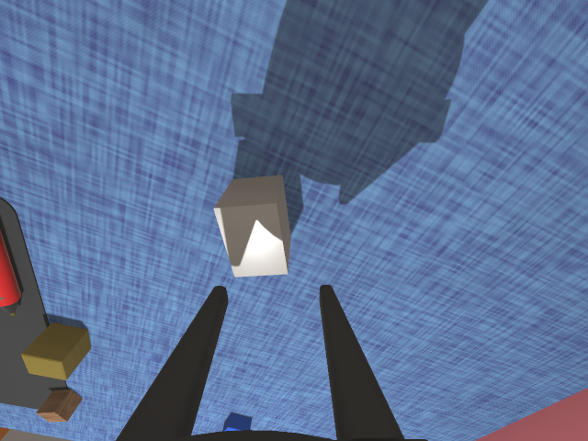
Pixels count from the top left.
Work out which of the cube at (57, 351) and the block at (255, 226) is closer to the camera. The block.
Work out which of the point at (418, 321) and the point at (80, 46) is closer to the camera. The point at (80, 46).
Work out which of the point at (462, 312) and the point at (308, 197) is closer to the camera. The point at (308, 197).
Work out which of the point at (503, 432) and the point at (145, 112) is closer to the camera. The point at (145, 112).
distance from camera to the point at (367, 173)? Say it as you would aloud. One hundred forty-seven millimetres.
